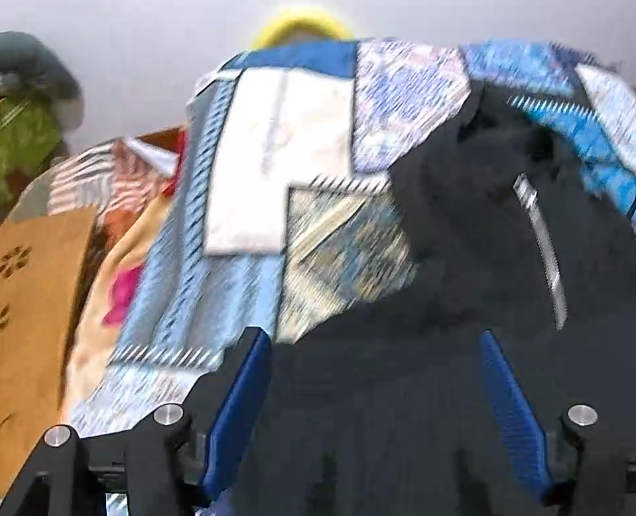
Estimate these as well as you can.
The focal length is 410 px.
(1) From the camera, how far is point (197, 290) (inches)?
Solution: The depth is 15.8 inches.
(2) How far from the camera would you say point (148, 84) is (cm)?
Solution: Looks like 126.0 centimetres.
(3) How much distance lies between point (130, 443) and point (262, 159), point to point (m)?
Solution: That's roughly 0.409 metres.
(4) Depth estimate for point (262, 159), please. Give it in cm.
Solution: It's roughly 45.0 centimetres from the lens.
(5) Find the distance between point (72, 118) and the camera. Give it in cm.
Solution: The depth is 130.7 centimetres.
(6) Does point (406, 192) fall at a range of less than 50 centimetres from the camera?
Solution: Yes
